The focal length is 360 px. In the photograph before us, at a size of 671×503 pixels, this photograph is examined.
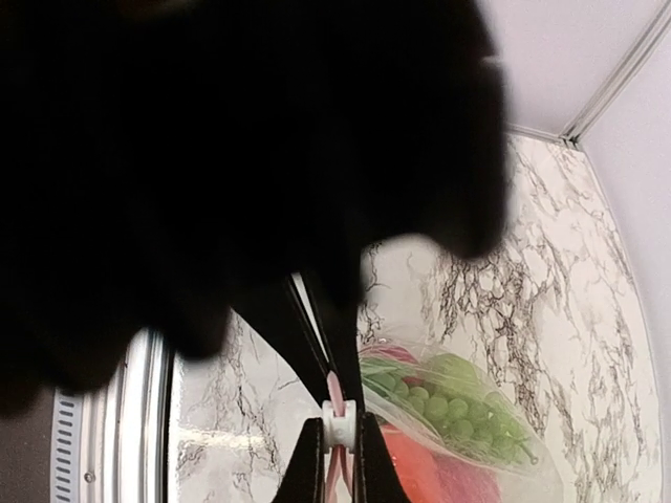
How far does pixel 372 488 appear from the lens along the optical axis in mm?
60

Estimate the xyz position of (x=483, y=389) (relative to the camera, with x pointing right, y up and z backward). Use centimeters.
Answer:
(17.7, -15.8, -36.1)

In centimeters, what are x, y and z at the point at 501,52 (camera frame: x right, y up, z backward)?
(29.7, 33.3, -50.3)

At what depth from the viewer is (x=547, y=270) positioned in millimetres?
454

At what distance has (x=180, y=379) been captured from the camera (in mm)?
332

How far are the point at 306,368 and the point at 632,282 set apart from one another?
66.3 centimetres

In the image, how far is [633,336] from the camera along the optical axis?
427mm

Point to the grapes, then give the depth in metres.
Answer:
[454, 412], 0.331 metres

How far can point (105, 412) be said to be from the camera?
0.300 metres

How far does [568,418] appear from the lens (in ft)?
1.181

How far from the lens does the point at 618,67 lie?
48.1 cm

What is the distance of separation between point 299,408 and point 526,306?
12.39 inches

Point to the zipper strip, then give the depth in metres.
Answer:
(333,381), 0.098 metres

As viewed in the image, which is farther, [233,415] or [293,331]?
[233,415]

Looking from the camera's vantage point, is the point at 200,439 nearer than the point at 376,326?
Yes

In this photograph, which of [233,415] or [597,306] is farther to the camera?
[597,306]

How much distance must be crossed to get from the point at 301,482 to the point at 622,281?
2.138 ft

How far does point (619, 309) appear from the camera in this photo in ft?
1.461

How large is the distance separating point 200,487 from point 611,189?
2.678 ft
